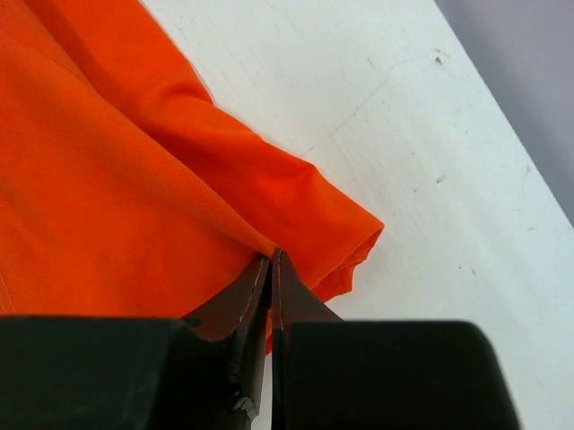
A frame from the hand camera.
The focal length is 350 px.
Estimate the camera's range to the spot at <466, 66>. Use a full sentence.
From the viewpoint of this photo, the spot at <466, 66> is 0.236 m away.
Between the spot at <233, 150> and the spot at <519, 377>, how far is it? Use a full sentence.
The 3D distance between the spot at <519, 377> and the spot at <233, 150> comes to 0.231 m.
Given the spot at <233, 150> and the spot at <519, 377>, return the one closer to the camera. Use a full sentence.
Between the spot at <519, 377> and the spot at <233, 150>, the nearer to the camera turns out to be the spot at <233, 150>.
Work out how far the spot at <325, 149> is from the camera's viewpoint. Use a full sentence.
The spot at <325, 149> appears at a camera distance of 0.217 m.
Range to the spot at <423, 51>? Use a full sentence.
Seen from the camera, the spot at <423, 51> lies at a depth of 0.232 m.
